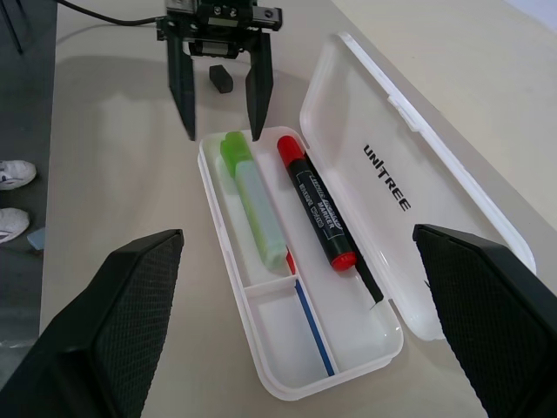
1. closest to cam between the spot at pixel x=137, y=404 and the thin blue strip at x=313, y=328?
the spot at pixel x=137, y=404
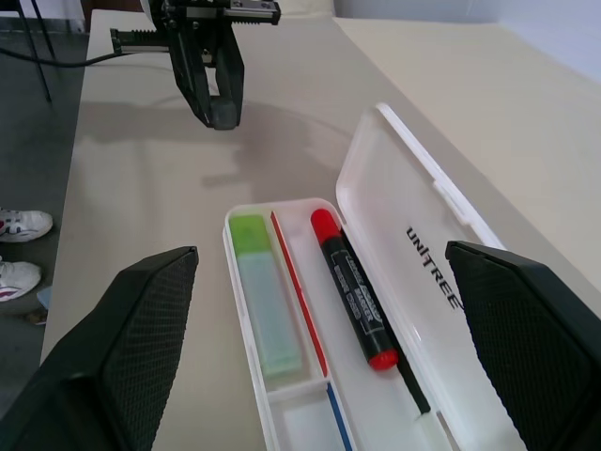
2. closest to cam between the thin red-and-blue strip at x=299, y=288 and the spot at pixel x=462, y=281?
the spot at pixel x=462, y=281
